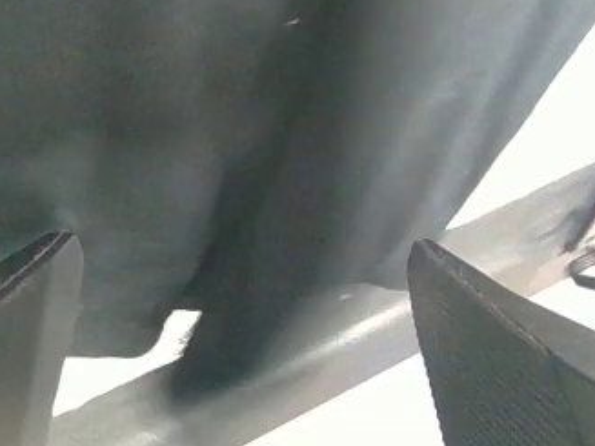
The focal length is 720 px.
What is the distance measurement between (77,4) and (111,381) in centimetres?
14.3

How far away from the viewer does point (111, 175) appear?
15.1 cm

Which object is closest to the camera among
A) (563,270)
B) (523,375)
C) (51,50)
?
(523,375)

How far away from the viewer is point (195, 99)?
14.8 cm

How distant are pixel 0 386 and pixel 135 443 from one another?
0.599ft

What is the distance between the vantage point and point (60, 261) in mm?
136

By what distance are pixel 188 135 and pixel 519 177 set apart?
6.46 inches

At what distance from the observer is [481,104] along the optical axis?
0.698ft

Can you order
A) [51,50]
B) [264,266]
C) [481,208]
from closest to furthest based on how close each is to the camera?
[51,50] < [264,266] < [481,208]

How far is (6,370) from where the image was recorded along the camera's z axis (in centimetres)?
10.7

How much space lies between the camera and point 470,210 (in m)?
0.28

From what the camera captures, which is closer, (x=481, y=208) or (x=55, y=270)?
(x=55, y=270)

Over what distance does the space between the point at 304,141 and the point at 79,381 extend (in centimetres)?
10.4

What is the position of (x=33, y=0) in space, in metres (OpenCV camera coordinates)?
(-0.043, -0.036, 0.111)

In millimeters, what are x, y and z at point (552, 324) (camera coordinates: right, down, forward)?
(33, 13, 98)

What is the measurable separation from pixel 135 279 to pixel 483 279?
9.8cm

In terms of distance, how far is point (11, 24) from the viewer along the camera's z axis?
112mm

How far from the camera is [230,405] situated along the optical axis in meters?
0.30

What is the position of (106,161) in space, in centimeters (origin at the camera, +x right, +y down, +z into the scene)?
(-4.0, -1.3, 14.7)

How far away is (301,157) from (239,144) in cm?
2.0

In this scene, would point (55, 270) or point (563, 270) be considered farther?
point (563, 270)

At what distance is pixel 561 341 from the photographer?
0.09 meters

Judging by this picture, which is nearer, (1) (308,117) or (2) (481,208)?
(1) (308,117)
